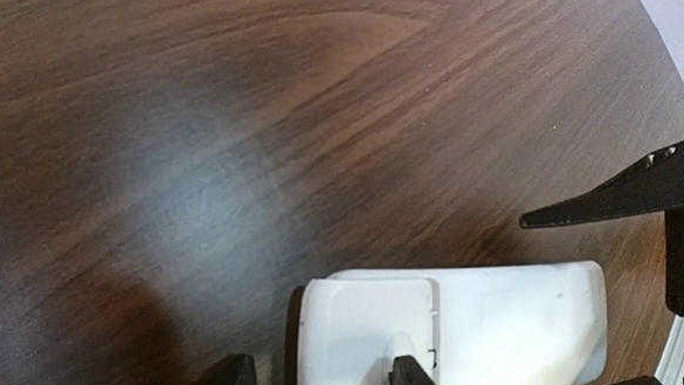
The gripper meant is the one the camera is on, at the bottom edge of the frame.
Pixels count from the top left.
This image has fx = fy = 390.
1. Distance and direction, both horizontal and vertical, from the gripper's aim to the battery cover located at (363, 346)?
10 mm to the right and 6 mm up, roughly.
